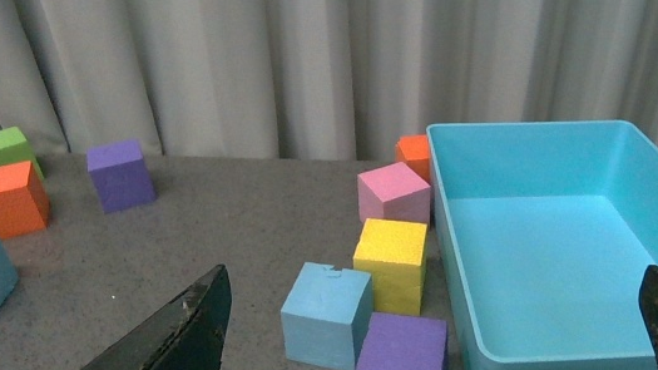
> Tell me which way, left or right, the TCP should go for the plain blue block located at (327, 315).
left
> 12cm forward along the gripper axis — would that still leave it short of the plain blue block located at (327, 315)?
Yes.
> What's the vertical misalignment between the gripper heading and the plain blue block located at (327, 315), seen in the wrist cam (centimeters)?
down 22.4
